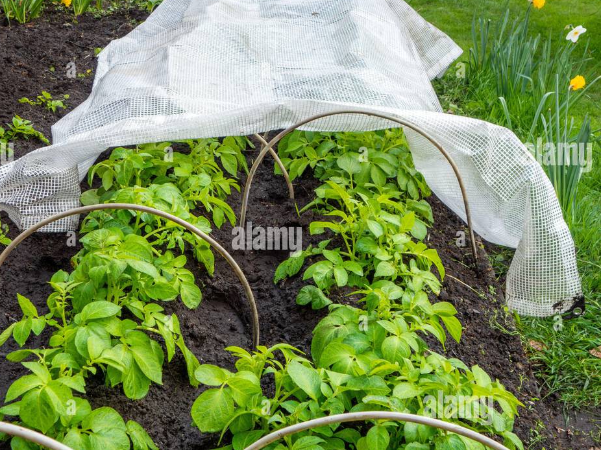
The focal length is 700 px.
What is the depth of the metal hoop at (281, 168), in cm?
285.6
